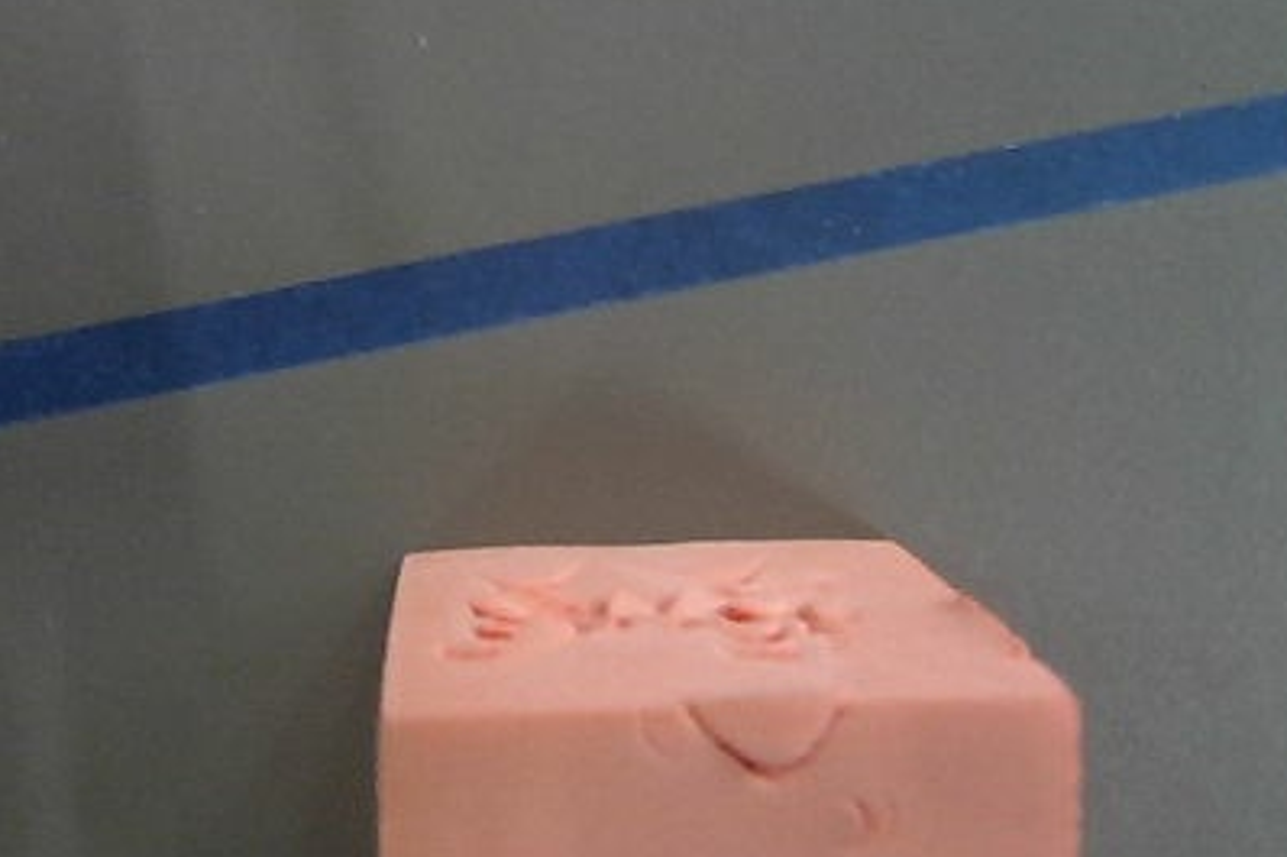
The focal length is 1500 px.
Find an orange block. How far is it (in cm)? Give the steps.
Position in the image: (722, 790)
Endpoints: (379, 790), (1078, 790)
Size in the image = 1078 - 379 = 699 px
True size: about 6.1 cm
Depth = focal length * true size / size in the image = 1500 * 6.1 / 699 = 13.1 cm
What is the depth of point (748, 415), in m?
0.188
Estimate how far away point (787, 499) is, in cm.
19.0
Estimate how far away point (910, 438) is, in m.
0.191
